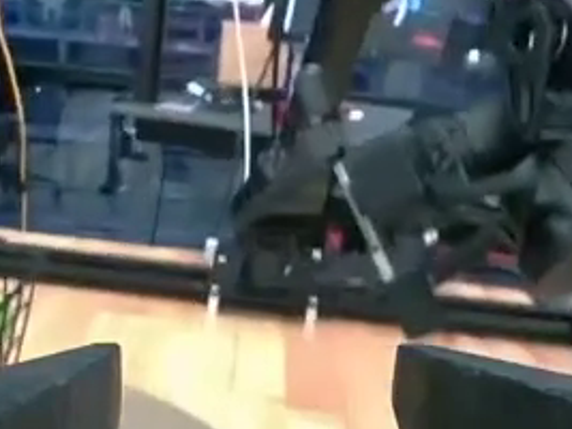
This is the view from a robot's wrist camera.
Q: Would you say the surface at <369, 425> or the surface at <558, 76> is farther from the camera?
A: the surface at <369, 425>
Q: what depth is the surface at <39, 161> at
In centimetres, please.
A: ~302.1 cm
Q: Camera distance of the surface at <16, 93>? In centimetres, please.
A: ~291.7 cm
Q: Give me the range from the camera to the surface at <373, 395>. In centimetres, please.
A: ~66.0 cm
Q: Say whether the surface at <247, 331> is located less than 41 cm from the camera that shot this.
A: no
